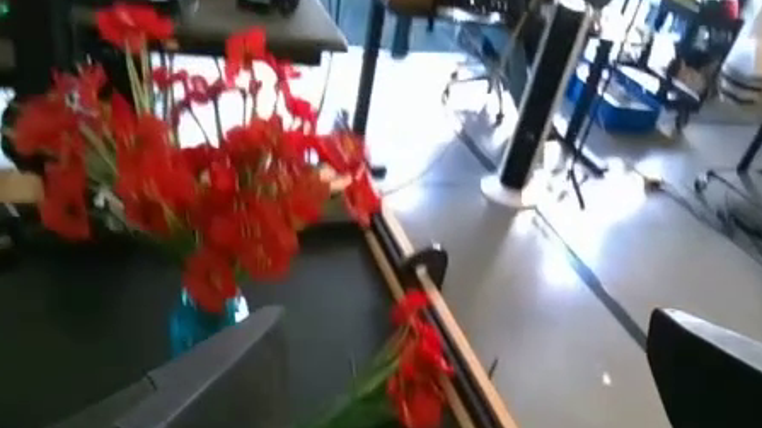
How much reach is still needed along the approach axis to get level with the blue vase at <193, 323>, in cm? Looks like 31.0 centimetres.
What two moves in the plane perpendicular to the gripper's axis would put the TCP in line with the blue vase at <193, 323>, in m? You'd move 0.215 metres to the left and 0.171 metres down.
